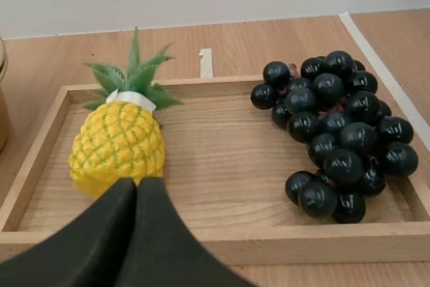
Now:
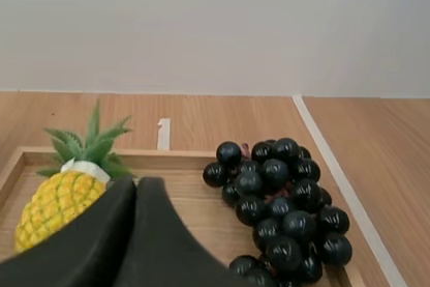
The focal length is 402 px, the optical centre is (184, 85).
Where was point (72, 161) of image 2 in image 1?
[116, 92]
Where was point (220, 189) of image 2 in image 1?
[270, 110]
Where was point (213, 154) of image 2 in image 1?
[259, 77]
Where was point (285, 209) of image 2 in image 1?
[342, 123]
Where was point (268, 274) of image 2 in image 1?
[327, 187]
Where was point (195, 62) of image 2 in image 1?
out of view
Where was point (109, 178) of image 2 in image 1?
[154, 107]
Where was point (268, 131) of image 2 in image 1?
[315, 50]
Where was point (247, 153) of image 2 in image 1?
[295, 73]
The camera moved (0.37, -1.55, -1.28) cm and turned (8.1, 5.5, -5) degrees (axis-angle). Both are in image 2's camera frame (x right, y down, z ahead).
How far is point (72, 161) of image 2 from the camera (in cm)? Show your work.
Same point in image 1: (116, 92)
Lens distortion: small
Without the rotation = (116, 92) rotated by (-8.1, -5.5, 5) degrees = (72, 142)
Disparity in y = 142 - 161 = -19 px
Pixels from centre = 142 - 85 = 57 px
Depth = (focal length * move down - pixels from centre * move ahead) / disparity = (402 * (-1.55) - 57 * (-1.28)) / (-19) = (-623.1 - (-72.96)) / (-19) = -550.14 / (-19) = 29.0 cm
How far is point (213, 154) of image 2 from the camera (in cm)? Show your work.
Same point in image 1: (259, 77)
Lens distortion: small
Without the rotation = (259, 77) rotated by (-8.1, -5.5, 5) degrees = (218, 139)
Disparity in y = 139 - 154 = -15 px
Pixels from centre = 139 - 85 = 54 px
Depth = (focal length * move down - pixels from centre * move ahead) / disparity = (402 * (-1.55) - 54 * (-1.28)) / (-15) = (-623.1 - (-69.12)) / (-15) = -553.98 / (-15) = 36.9 cm
